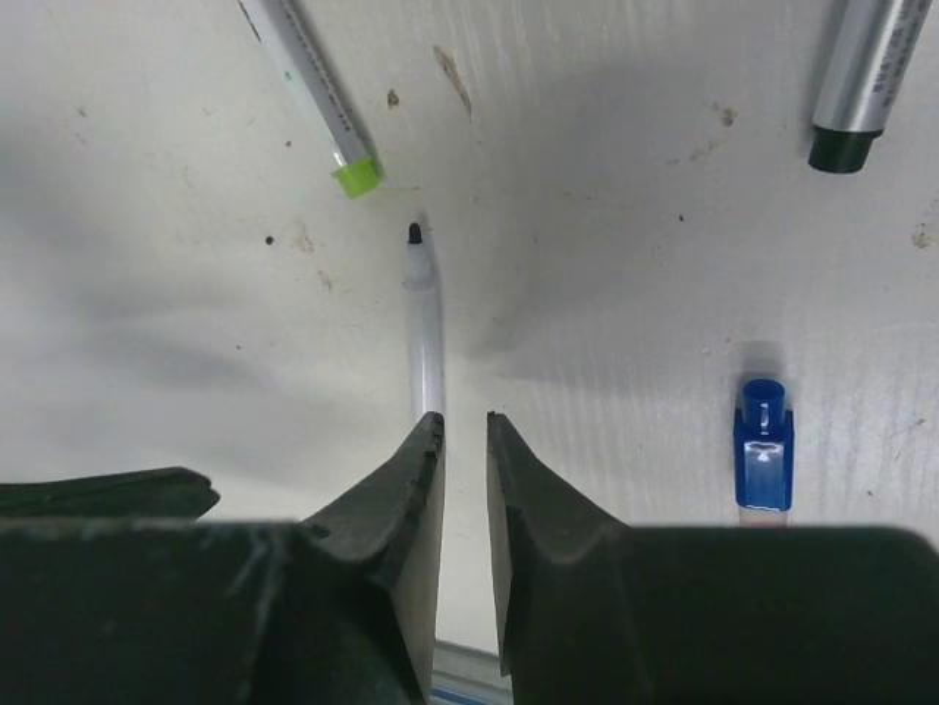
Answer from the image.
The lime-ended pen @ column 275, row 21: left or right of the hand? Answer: Left
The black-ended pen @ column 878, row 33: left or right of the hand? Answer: Right
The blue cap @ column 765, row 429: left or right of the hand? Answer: Right
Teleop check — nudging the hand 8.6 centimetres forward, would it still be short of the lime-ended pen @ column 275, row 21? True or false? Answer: False
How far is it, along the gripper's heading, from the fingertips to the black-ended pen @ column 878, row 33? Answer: Approximately 1.1 centimetres
